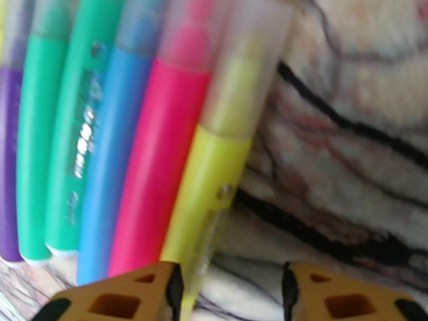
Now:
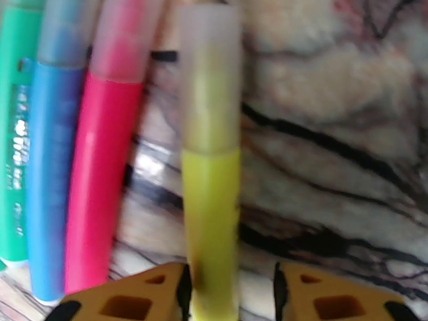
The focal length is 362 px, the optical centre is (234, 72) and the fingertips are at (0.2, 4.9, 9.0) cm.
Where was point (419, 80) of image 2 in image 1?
out of view
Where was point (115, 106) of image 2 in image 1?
[178, 94]
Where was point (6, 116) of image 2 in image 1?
[74, 101]
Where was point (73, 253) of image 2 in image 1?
[121, 246]
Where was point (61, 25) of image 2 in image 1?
[143, 12]
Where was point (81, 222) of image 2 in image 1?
[133, 213]
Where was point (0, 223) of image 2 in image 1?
[53, 211]
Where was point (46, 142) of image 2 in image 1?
[115, 130]
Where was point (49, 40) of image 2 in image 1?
[130, 27]
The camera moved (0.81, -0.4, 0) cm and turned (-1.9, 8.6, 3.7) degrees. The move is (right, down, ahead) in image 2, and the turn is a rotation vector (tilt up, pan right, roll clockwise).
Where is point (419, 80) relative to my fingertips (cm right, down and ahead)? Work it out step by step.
In image 1: out of view, so can't triangulate
Depth by eye ~ 9.0 cm
Right of the camera ~ 5.1 cm
Down from the camera ~ 0.2 cm
Offset = (right, down, depth) - fingertips = (5.1, 0.2, 9.0) - (0.2, 4.9, 9.0) = (4.9, -4.7, 0.0) cm
If I closed now, would that point be between the fingertips? no
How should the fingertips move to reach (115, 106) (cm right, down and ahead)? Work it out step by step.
In image 1: (178, 94)
Lens distortion: too large to triangulate
Depth by eye ~ 8.8 cm
Right of the camera ~ -3.1 cm
Down from the camera ~ 0.9 cm
Offset = (right, down, depth) - fingertips = (-3.1, 0.9, 8.8) - (0.2, 4.9, 9.0) = (-3.3, -4.0, -0.2) cm
If I closed now, would that point be between the fingertips? no
